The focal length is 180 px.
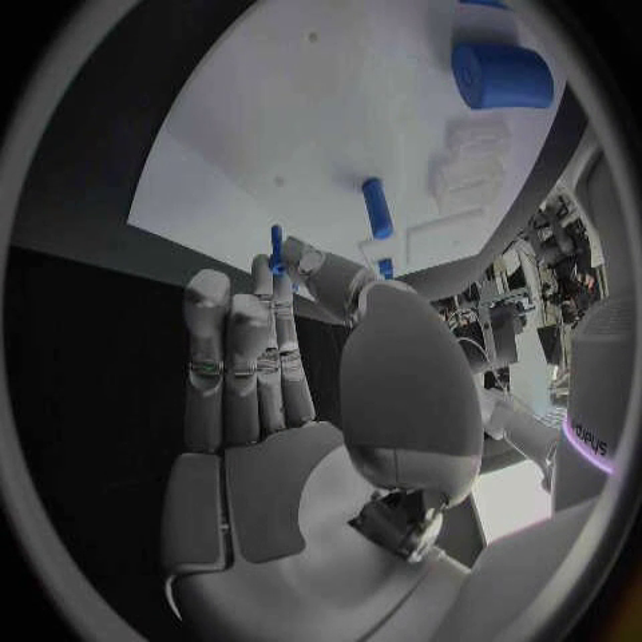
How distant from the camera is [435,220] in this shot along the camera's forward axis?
18.7 centimetres

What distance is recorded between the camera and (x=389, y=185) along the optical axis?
14.0cm

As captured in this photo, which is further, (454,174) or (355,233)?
(355,233)

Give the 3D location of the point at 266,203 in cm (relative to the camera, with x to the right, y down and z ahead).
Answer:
(-4.2, -8.1, 14.1)

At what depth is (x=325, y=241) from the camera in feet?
0.71

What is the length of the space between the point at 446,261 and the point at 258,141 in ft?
1.22

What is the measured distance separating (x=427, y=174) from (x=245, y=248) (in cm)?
20.8

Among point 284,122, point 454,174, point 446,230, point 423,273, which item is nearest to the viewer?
point 284,122

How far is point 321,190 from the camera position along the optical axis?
0.452 feet

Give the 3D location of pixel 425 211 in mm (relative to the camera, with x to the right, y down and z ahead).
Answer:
(130, -102, 175)

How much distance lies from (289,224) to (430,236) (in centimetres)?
18.9

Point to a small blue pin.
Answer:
[277, 249]

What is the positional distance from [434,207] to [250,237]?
0.21 m

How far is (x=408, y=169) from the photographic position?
0.12 m

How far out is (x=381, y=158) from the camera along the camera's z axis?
0.11 metres

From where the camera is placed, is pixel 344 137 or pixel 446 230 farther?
pixel 446 230

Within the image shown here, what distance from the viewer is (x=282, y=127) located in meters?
0.08

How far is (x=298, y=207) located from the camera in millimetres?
154
